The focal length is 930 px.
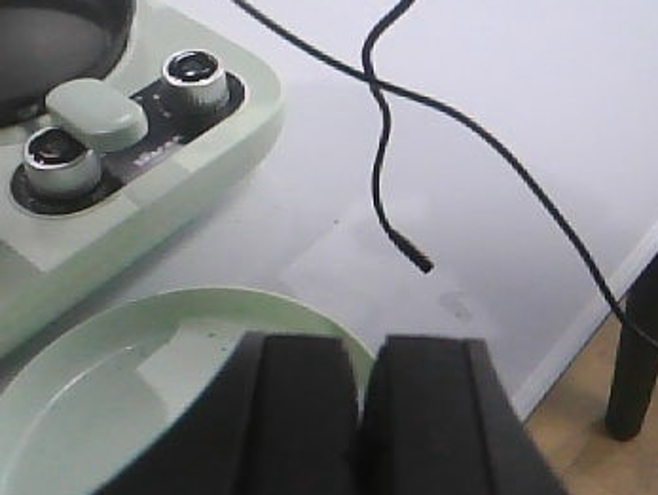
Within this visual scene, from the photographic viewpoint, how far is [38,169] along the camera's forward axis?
433 mm

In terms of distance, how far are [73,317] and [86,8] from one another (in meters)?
0.20

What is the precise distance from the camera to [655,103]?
0.59 metres

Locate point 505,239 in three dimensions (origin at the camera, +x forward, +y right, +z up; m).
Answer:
(0.510, 0.097, 0.004)

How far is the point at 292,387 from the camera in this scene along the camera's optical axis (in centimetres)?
10.2

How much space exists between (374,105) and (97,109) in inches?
8.12

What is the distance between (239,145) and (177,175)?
38 millimetres

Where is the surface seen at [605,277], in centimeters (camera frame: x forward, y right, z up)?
(49.2, 14.7, -1.6)

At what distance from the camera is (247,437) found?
0.09 metres

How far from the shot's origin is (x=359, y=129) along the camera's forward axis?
569mm

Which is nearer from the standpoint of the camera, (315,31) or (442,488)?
(442,488)

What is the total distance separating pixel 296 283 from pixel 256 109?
95mm

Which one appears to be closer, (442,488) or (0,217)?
(442,488)

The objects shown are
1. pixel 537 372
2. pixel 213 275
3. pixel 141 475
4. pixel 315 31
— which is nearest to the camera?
pixel 141 475

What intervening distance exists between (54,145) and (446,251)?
8.23 inches

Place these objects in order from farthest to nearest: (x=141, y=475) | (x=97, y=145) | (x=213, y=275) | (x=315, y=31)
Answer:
(x=315, y=31), (x=213, y=275), (x=97, y=145), (x=141, y=475)

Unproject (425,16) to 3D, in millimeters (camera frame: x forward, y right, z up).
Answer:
(649, 69, 164)

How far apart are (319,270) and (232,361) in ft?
1.28

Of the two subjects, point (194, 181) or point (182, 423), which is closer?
point (182, 423)

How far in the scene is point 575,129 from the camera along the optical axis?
0.57 meters

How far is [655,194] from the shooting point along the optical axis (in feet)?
1.75

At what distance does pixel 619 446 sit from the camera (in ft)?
4.25

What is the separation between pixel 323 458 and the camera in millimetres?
91
